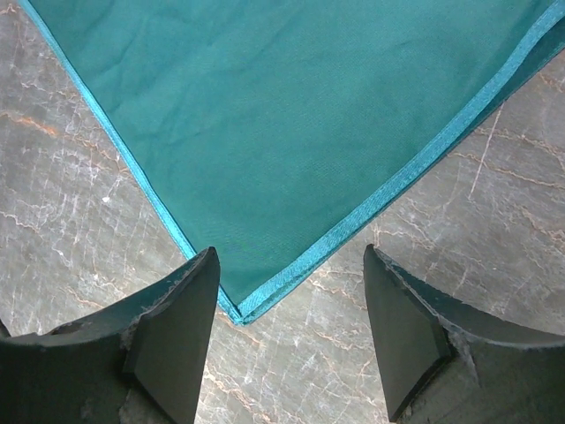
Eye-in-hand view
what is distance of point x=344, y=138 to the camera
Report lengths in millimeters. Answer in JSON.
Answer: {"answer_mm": 210}
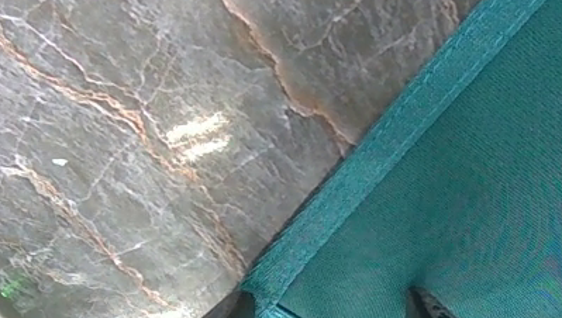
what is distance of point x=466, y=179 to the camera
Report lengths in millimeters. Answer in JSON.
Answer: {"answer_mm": 128}
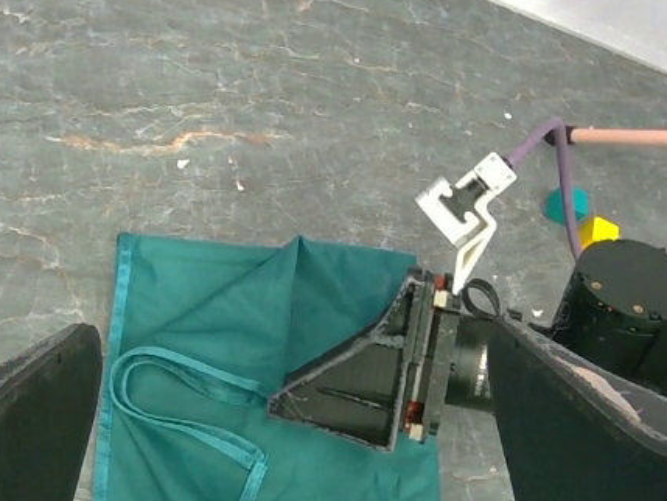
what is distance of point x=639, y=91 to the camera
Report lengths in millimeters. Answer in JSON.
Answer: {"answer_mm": 745}
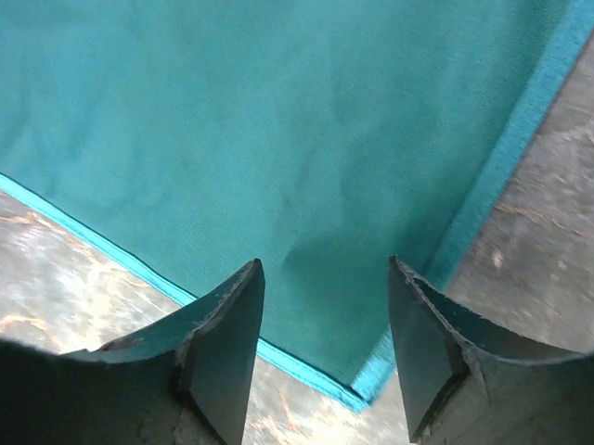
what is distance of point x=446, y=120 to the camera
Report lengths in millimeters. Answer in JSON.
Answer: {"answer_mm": 133}
